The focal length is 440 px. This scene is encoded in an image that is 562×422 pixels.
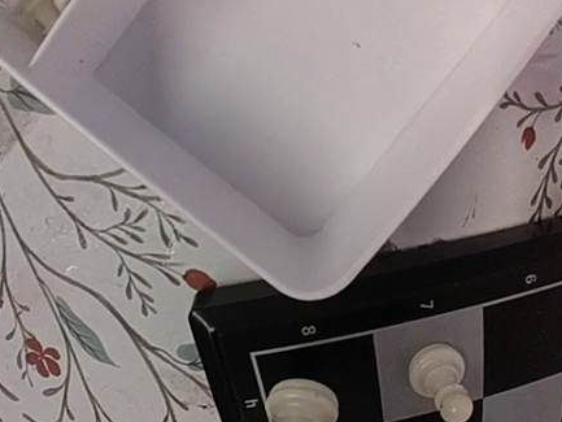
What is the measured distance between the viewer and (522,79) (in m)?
0.113

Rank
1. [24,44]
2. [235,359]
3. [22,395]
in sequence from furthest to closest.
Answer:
1. [22,395]
2. [235,359]
3. [24,44]

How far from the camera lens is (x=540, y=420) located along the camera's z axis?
0.119 m

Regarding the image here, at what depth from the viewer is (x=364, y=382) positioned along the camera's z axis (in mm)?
114

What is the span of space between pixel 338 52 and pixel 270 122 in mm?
26

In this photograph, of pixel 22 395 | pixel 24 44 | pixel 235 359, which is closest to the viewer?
pixel 24 44

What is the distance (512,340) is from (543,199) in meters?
0.044

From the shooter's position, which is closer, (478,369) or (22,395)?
(478,369)

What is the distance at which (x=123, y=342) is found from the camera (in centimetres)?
13.0

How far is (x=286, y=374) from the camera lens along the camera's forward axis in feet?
0.373

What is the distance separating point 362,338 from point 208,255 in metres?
0.048

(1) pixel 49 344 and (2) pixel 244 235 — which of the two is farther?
(1) pixel 49 344

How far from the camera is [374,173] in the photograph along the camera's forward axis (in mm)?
115

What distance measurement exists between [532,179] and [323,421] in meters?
0.092

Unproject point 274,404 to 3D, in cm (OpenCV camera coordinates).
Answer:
(-0.2, 4.6, 9.8)

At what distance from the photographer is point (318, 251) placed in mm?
109

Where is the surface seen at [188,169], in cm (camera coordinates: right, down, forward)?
(-2.2, -1.0, 10.5)

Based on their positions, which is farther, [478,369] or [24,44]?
[478,369]

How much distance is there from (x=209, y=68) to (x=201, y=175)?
29mm

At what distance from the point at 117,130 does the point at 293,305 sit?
0.197 feet

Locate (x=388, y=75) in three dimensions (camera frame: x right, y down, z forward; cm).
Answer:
(2.8, -3.6, 11.1)

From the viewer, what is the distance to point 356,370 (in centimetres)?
11.3

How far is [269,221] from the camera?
11.5 cm
